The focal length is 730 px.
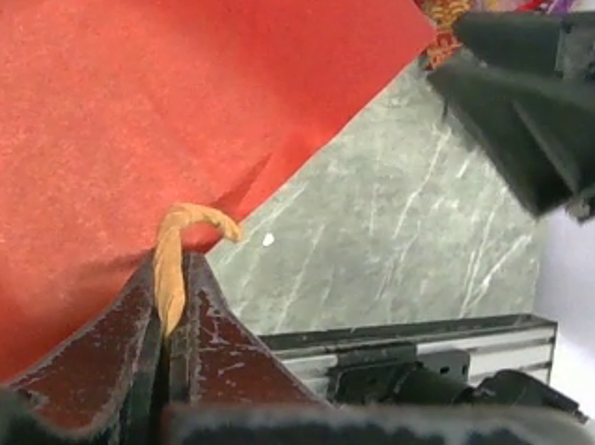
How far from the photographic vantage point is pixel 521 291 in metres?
0.834

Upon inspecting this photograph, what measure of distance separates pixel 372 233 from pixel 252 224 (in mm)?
138

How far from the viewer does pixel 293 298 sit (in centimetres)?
57.2

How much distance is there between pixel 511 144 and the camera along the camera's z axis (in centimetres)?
33.9

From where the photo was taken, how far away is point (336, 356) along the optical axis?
0.619 m

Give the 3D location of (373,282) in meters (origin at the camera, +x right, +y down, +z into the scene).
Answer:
(0.064, 0.050, 0.641)

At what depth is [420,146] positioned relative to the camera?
0.656m

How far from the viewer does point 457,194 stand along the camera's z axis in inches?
27.98

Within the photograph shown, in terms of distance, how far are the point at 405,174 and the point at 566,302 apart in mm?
354

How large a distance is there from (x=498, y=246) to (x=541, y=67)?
0.441 metres

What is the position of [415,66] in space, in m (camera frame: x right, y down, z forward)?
(0.099, -0.134, 0.631)

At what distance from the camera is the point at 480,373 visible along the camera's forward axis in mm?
795

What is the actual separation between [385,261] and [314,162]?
132mm

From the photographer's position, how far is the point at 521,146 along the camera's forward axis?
33.9cm

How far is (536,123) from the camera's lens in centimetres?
32.9

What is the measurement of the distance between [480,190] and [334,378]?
0.247 m

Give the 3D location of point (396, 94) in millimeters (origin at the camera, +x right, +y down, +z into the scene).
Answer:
(81, -108, 618)
